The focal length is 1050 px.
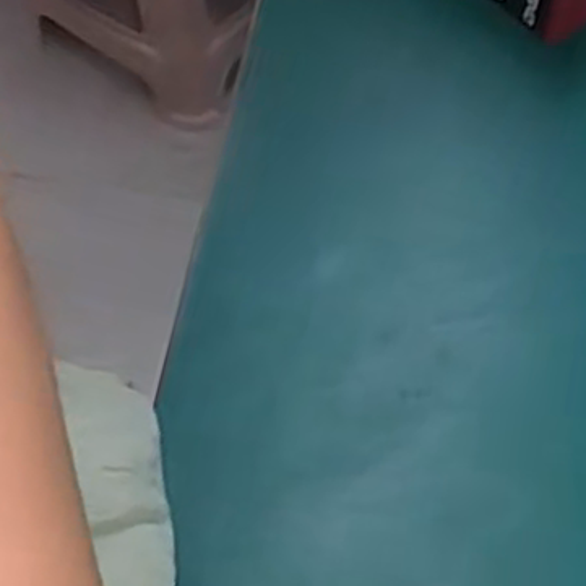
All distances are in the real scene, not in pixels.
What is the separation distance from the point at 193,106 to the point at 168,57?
0.269 ft

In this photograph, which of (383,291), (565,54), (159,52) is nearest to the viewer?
(383,291)

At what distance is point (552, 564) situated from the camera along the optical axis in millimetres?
496

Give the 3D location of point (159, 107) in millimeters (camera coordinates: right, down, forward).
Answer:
(-195, -272, 1534)

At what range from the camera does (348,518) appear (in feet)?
1.655

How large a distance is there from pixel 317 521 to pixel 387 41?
29.5cm

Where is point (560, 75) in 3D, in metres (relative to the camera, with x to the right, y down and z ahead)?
(0.161, -0.131, 0.624)

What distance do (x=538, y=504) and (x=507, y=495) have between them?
0.015m

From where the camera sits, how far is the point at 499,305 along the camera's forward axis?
555 millimetres

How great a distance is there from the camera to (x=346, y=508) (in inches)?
19.90

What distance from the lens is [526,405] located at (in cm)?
52.6

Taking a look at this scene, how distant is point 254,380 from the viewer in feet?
1.811

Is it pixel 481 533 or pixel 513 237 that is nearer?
pixel 481 533

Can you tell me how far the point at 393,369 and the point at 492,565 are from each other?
0.105 meters

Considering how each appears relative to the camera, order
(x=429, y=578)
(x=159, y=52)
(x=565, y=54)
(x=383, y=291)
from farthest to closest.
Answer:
(x=159, y=52) > (x=565, y=54) > (x=383, y=291) > (x=429, y=578)

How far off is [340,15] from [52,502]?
0.472 m

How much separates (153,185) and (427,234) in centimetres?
97.5

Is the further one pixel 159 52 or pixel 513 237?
pixel 159 52

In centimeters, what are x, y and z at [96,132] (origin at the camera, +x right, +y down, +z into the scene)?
(-29.6, -24.2, 157.9)

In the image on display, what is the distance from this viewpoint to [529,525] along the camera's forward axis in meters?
0.501

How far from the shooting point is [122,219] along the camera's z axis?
1535 millimetres

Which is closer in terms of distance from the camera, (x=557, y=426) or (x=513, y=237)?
(x=557, y=426)

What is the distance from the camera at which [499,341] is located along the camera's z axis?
545mm
